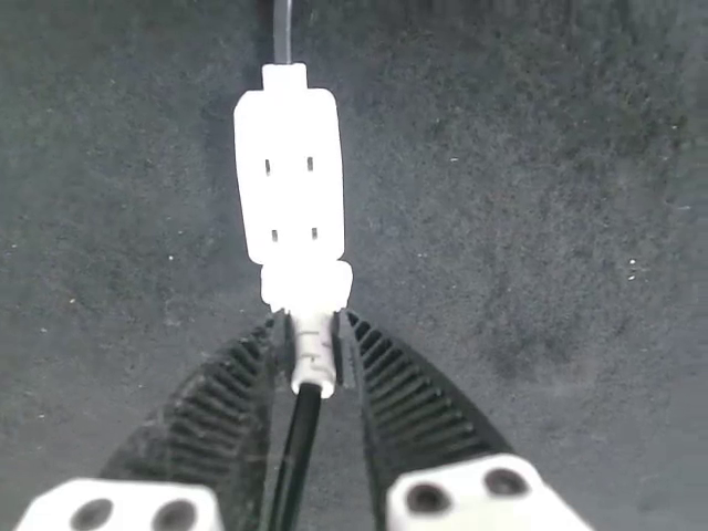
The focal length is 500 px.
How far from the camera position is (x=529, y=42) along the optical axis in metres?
0.146

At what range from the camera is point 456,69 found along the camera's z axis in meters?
0.149

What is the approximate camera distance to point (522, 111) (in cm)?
15.5

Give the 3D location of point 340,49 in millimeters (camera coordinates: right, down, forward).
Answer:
(-2, -60, 145)

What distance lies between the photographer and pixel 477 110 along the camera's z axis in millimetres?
155

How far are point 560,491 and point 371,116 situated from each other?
20.8cm

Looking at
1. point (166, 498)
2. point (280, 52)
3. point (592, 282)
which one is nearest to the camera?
point (166, 498)

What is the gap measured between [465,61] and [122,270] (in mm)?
131

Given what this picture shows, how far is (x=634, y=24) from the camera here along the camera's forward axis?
14.4 centimetres

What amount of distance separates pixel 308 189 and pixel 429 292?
2.83 inches

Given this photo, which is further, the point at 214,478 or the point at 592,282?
the point at 592,282

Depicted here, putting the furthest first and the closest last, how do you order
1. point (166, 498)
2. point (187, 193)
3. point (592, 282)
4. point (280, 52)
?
point (592, 282)
point (187, 193)
point (280, 52)
point (166, 498)

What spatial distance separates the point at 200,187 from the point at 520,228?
0.357 ft

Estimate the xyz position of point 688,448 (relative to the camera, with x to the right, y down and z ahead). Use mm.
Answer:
(162, 90, 239)

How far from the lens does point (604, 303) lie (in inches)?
7.59

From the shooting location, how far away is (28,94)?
0.478 ft

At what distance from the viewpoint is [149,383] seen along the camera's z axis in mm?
201

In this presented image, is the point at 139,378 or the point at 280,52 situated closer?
the point at 280,52

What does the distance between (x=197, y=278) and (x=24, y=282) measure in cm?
5.9

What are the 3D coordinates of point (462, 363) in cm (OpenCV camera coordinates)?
(4.7, 4.2, 20.4)

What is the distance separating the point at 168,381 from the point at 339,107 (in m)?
0.126

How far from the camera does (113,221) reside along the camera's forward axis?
166 mm

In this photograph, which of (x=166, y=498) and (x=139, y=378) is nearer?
(x=166, y=498)
